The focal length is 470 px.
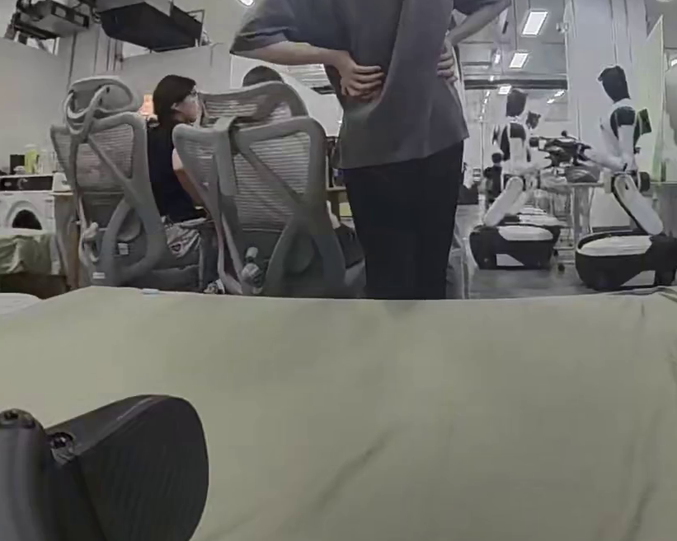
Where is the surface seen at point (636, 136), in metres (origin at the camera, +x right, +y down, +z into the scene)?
(1.892, -0.832, 2.492)

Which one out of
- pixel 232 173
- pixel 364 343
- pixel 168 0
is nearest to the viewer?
pixel 364 343

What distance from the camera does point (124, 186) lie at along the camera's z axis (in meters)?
1.530

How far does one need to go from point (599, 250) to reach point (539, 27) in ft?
16.105

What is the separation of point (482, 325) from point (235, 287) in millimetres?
851

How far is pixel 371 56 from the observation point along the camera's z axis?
1076 millimetres

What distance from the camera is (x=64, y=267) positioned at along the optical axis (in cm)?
213.6

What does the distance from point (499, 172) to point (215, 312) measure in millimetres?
3283

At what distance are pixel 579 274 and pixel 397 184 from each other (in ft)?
8.028

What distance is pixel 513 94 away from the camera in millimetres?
3649

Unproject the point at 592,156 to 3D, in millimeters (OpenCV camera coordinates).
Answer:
(1585, -694, 2581)

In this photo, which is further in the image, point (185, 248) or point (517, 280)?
point (517, 280)

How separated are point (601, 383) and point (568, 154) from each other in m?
2.775

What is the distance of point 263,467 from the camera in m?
0.473

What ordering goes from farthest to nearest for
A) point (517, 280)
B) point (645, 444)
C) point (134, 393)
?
point (517, 280)
point (134, 393)
point (645, 444)

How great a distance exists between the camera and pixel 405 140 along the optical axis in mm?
1090

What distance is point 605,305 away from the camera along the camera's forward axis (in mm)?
915

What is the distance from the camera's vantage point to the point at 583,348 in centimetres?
70.7

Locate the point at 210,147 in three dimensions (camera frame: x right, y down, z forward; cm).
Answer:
(-36.4, -32.2, 126.0)

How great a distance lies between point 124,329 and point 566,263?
3.471m

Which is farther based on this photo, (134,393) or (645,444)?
(134,393)

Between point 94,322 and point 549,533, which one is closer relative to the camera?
point 549,533

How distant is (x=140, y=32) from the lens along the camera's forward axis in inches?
246.28
